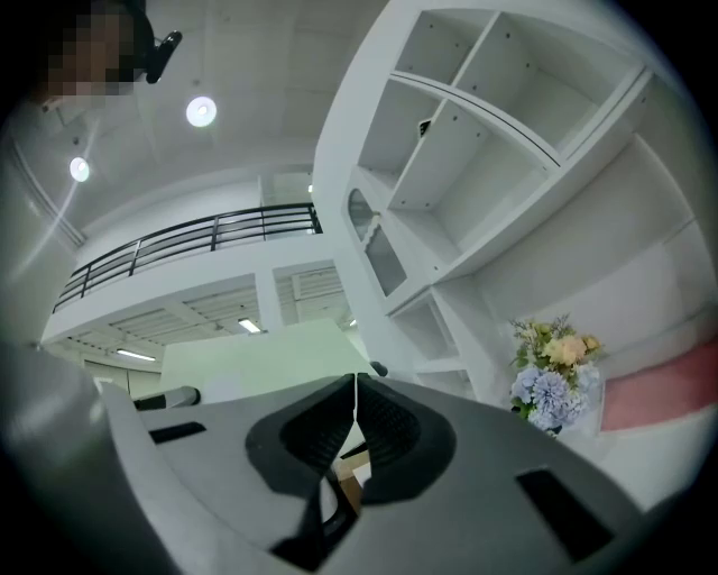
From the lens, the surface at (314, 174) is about 2.1 meters away.
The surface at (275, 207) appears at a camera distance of 2.4 meters.
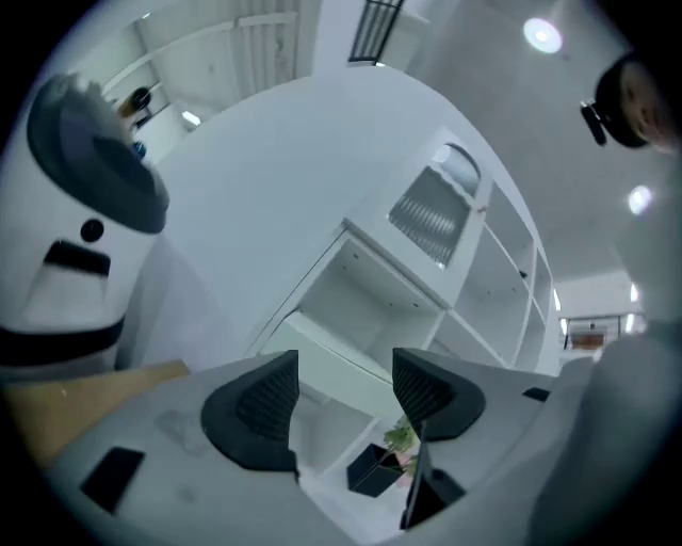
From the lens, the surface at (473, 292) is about 0.6 meters away.
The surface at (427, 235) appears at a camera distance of 0.3 meters.
